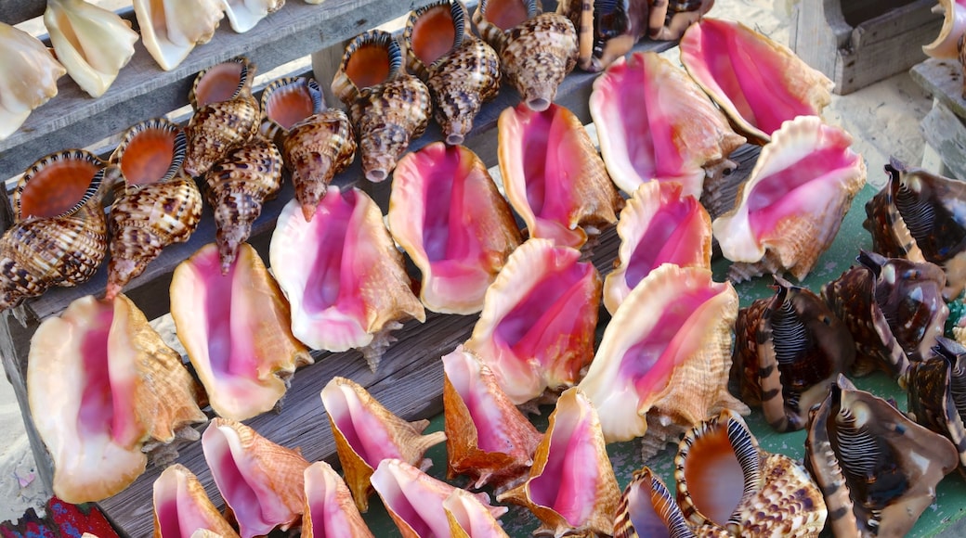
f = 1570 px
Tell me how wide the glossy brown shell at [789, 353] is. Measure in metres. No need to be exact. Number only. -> 0.1
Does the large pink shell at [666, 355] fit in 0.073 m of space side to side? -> No
